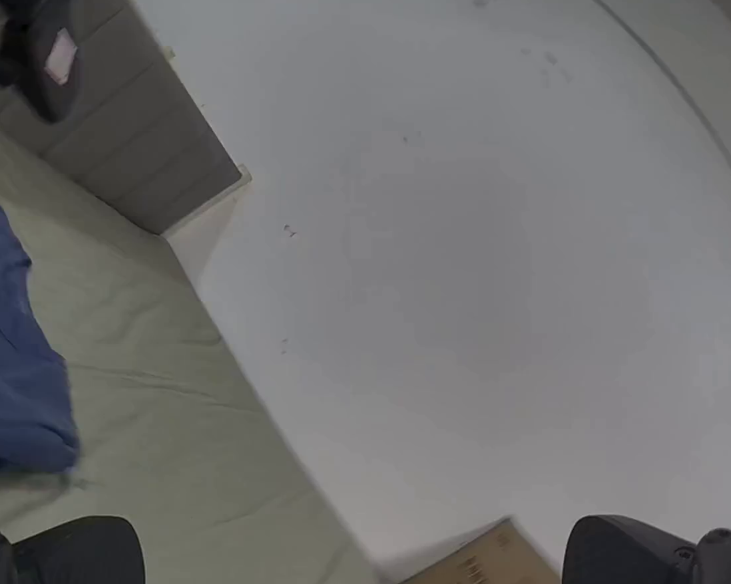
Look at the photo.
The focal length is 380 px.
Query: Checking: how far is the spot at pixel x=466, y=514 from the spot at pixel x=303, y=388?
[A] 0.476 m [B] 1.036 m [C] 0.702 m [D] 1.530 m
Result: C
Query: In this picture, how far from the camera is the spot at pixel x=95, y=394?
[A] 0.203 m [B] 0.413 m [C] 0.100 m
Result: B
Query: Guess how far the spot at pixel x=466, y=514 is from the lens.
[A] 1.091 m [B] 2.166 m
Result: A
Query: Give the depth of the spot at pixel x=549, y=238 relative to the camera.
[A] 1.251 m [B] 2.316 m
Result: A
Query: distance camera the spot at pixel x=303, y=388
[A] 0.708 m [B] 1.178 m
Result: B
